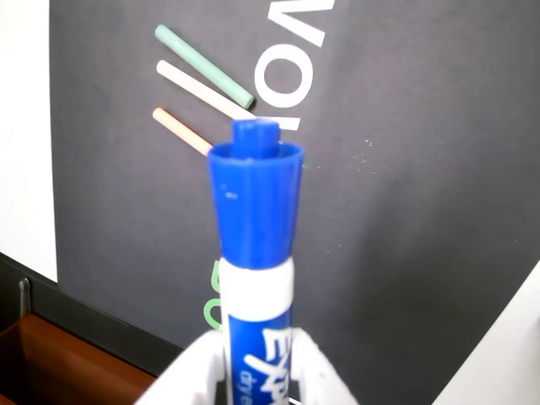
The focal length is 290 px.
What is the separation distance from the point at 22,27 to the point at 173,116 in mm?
153

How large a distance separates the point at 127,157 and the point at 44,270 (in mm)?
192

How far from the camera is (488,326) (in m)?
0.217

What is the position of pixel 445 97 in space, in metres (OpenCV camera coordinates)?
(0.107, -0.066, 0.177)

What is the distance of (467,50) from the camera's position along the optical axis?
0.546ft

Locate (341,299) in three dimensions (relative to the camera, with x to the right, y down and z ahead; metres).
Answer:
(0.060, 0.076, 0.242)

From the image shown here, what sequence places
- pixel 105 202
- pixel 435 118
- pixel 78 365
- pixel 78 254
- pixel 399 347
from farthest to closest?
pixel 78 365
pixel 78 254
pixel 105 202
pixel 399 347
pixel 435 118

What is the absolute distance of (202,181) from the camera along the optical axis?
239mm

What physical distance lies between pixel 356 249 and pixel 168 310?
200 mm

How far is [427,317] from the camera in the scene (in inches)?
8.94

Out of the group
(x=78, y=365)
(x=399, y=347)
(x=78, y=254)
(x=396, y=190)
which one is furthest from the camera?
(x=78, y=365)

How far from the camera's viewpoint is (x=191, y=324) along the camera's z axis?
0.976ft

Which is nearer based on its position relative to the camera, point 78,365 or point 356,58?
point 356,58

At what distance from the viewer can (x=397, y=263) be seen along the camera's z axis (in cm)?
21.9

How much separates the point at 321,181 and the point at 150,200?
0.492ft

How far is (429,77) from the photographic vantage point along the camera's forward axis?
0.576ft

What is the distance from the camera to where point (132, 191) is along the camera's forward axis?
261 millimetres

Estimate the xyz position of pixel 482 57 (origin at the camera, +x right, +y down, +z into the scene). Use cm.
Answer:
(12.2, -8.5, 16.6)

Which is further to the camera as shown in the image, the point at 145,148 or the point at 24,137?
the point at 24,137

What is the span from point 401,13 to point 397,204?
0.116 meters

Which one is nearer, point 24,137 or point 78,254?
point 24,137

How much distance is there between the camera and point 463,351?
0.229 m

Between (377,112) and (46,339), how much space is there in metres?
1.509
